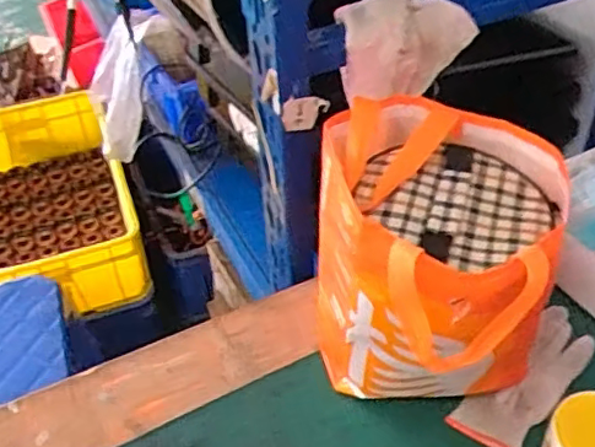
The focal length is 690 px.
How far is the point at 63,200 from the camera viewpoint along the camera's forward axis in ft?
5.45

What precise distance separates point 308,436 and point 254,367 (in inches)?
4.05

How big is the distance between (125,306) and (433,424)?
3.065 feet

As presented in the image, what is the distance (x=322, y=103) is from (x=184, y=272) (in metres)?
0.85

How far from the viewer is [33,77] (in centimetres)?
183.6

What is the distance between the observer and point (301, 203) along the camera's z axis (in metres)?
0.82

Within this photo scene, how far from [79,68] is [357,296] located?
4.780 feet

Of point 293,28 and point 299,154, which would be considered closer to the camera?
point 293,28

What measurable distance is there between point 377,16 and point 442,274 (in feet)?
1.07

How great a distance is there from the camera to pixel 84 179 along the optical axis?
170.9 centimetres

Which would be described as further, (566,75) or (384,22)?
(566,75)

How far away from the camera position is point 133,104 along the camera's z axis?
1365 millimetres

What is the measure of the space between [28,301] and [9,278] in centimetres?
10.5

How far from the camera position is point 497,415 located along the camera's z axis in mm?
698

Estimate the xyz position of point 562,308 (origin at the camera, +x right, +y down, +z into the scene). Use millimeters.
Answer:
(299, 96, 786)

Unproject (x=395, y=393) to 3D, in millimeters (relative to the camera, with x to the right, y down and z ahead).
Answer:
(98, 170, 692)

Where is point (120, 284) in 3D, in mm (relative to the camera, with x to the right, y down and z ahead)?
(-374, 129, 1450)

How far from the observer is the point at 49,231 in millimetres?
1594

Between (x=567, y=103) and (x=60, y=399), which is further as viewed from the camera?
(x=567, y=103)

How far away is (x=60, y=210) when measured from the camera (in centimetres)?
164.2

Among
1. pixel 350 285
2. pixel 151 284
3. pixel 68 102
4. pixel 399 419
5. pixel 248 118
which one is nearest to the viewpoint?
pixel 350 285

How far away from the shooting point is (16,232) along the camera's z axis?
1.59m

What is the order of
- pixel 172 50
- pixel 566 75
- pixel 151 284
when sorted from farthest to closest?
pixel 151 284, pixel 172 50, pixel 566 75
